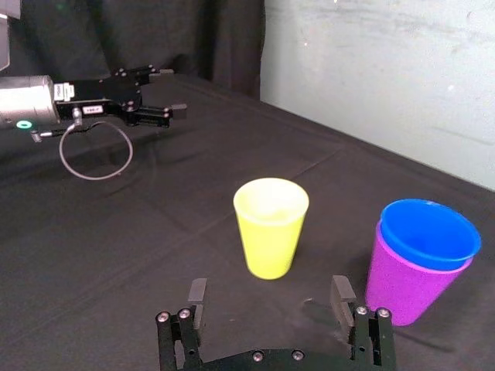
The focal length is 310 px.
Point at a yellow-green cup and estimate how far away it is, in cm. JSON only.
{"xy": [271, 205], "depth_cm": 28.6}
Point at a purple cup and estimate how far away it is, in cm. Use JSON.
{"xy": [404, 287], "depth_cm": 22.1}
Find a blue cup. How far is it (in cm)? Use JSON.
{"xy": [428, 233], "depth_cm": 24.8}
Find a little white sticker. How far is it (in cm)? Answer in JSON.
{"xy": [90, 110], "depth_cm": 36.5}
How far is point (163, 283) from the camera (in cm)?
29.5
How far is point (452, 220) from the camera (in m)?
0.229
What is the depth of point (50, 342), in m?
0.248
